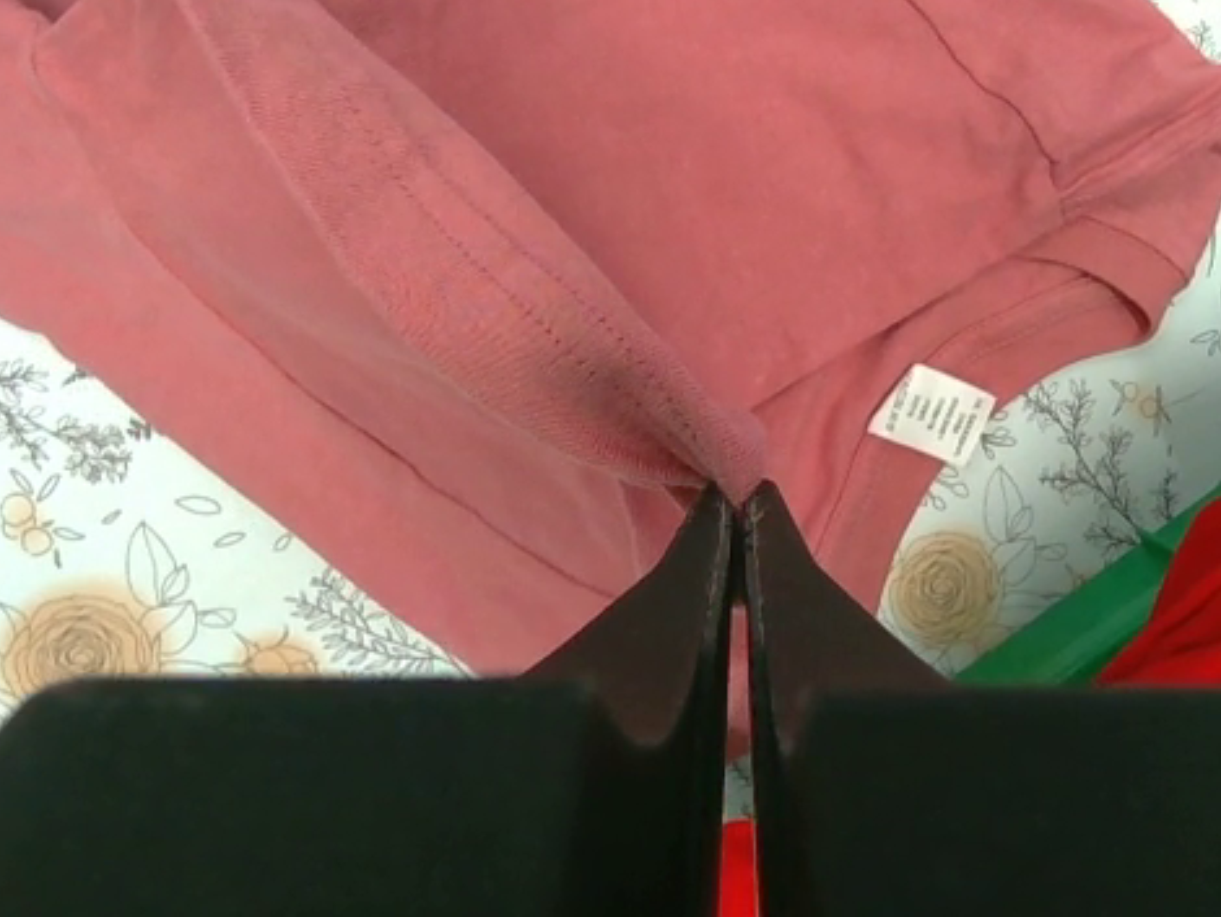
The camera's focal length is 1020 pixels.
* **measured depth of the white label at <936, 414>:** 0.324m.
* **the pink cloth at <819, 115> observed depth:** 0.312m.
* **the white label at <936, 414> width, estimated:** 0.031m.
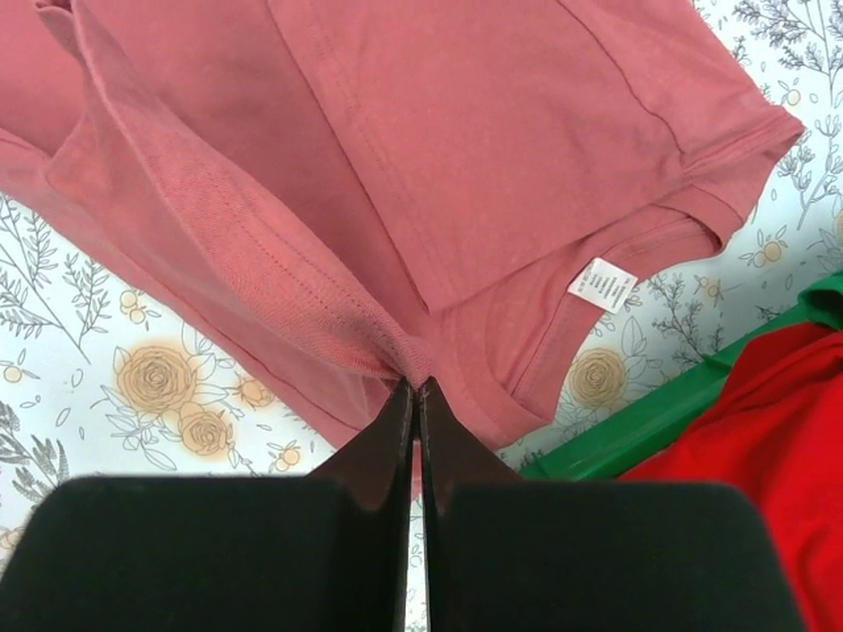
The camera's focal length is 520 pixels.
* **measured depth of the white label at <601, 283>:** 0.310m.
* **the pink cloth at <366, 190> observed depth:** 0.287m.
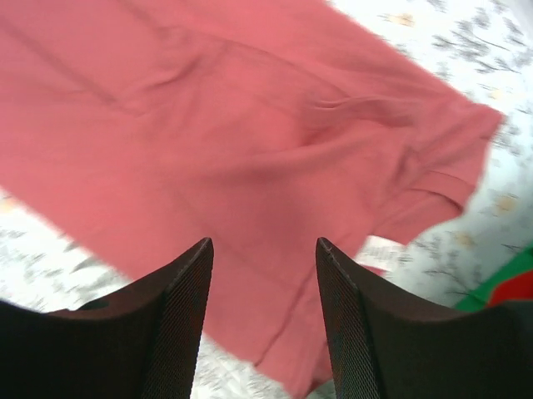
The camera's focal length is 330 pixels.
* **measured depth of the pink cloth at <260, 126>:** 0.265m.
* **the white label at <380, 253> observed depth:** 0.270m.
